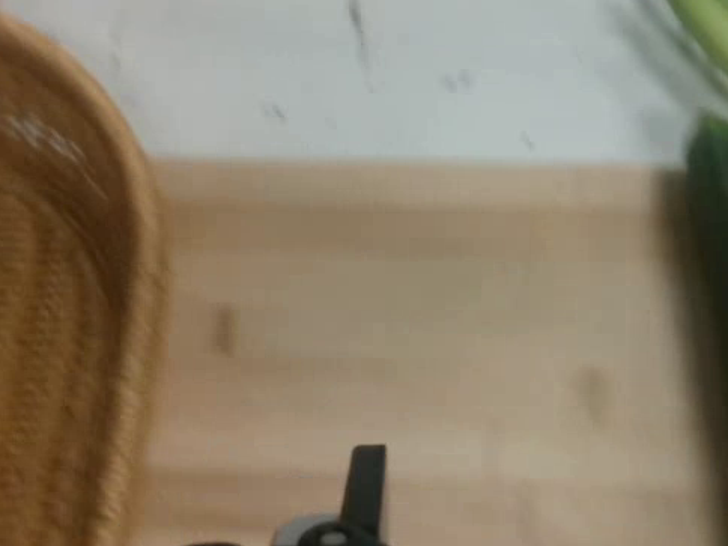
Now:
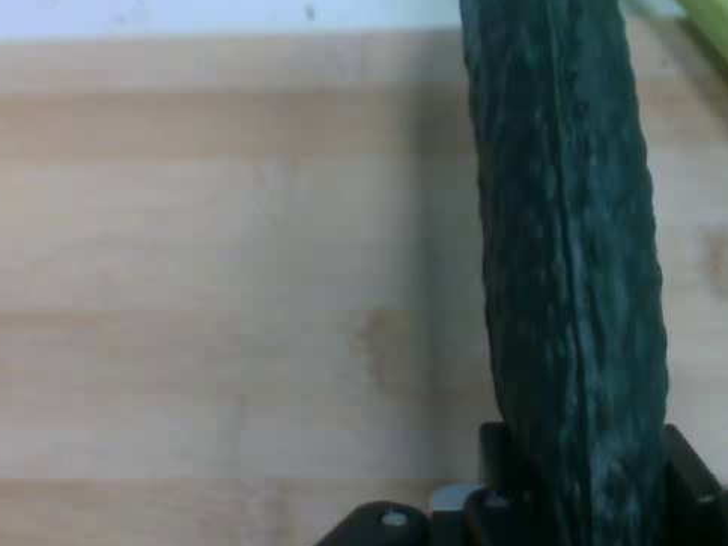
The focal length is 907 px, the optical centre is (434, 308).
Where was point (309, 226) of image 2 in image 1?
[544, 307]
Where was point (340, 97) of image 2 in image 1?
[564, 213]
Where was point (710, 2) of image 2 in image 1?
out of view
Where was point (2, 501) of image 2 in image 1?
[340, 491]
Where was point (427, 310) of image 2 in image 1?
[631, 372]
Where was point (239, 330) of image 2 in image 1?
[498, 380]
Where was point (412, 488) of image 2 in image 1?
[628, 495]
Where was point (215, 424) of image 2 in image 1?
[485, 445]
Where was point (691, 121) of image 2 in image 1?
out of view
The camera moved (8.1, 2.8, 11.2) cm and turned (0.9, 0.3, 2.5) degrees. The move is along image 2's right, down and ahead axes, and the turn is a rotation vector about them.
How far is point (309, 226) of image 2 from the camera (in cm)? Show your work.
In image 1: (544, 307)
Lens distortion: small
Without the rotation = (544, 307) rotated by (-0.9, -0.3, -2.5) degrees = (539, 317)
Parallax in x = 539 - 309 = 230 px
Pixels from centre = 539 - 434 = 105 px
Depth = (focal length * move right - pixels from centre * move ahead) / parallax = (907 * 8.1 - 105 * 11.2) / 230 = (7346.7 - 1176) / 230 = 6170.7 / 230 = 26.8 cm
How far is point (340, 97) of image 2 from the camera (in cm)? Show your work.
In image 1: (564, 213)
Lens distortion: small
Without the rotation = (564, 213) rotated by (-0.9, -0.3, -2.5) degrees = (555, 222)
Parallax in x = 555 - 340 = 215 px
Pixels from centre = 555 - 434 = 121 px
Depth = (focal length * move right - pixels from centre * move ahead) / parallax = (907 * 8.1 - 121 * 11.2) / 215 = (7346.7 - 1355.2) / 215 = 5991.5 / 215 = 27.9 cm
